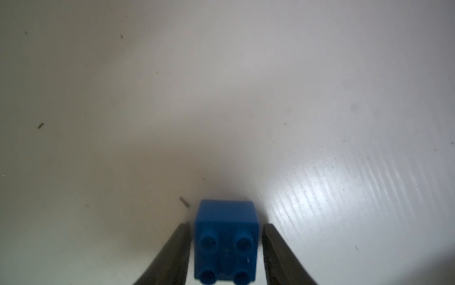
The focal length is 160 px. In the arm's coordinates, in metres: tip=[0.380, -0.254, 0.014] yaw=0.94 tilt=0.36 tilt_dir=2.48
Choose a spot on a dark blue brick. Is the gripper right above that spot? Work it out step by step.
Dark blue brick: pixel (226, 241)
Spot straight below the gripper: (226, 232)
Error right in the image: about 0.000 m
Error up in the image: about 0.008 m, after correcting for the viewing angle (in raw pixels, the point is below the landing spot)
Image right, in the arm's axes = (cos(yaw), sin(yaw)) = (cos(0.94), sin(0.94)) = (0.590, 0.808)
Image up, in the arm's axes = (-sin(yaw), cos(yaw)) = (-0.808, 0.590)
Move = error right * image right + error up * image up = 0.000 * (0.590, 0.808) + 0.008 * (-0.808, 0.590) = (-0.006, 0.005) m
Goal = tip + move = (0.380, -0.254) + (-0.006, 0.005) = (0.374, -0.249) m
Distance to move = sqrt((-0.006)^2 + 0.005^2) = 0.008 m
Lined up (within 0.02 m)? 0.008 < 0.02, so yes
